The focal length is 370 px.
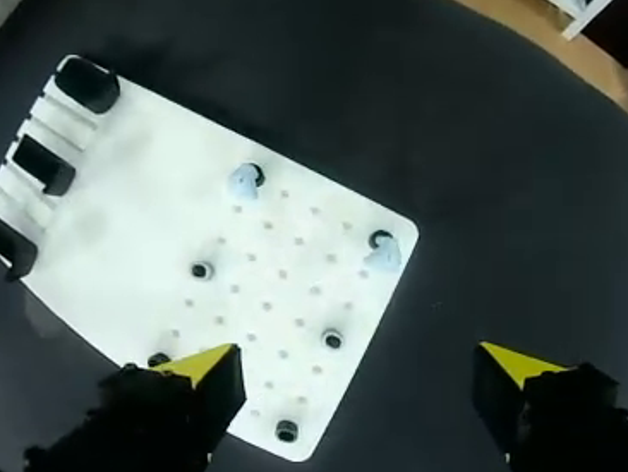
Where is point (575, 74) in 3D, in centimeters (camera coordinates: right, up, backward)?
(22.1, 14.1, -23.1)

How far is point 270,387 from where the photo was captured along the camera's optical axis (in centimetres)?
19.0

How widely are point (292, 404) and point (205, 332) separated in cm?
6.3

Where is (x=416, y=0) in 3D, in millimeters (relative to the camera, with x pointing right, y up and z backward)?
(74, 186, -234)

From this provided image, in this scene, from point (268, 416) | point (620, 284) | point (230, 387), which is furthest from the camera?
point (620, 284)

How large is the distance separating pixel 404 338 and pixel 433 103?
153 millimetres

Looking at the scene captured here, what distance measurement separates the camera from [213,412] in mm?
88

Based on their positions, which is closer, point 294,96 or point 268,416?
point 268,416

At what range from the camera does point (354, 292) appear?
19.8cm

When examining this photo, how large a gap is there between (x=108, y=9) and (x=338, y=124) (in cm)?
23.3

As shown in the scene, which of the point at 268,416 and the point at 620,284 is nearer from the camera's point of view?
the point at 268,416

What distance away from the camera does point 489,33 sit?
231 millimetres

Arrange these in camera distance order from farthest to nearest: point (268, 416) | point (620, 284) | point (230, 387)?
1. point (620, 284)
2. point (268, 416)
3. point (230, 387)

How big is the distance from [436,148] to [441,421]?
174 mm

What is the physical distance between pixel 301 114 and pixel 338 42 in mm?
64

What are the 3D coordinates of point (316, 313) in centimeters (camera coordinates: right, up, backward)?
(0.1, -4.2, -19.6)

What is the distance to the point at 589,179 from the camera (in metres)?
0.22

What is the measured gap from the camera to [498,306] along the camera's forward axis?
20.4cm

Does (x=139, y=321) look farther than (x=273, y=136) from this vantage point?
No

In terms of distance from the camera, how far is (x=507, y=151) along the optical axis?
218 mm

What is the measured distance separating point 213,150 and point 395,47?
143 millimetres

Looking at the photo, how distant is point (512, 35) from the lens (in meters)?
0.23

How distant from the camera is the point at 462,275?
0.678 ft
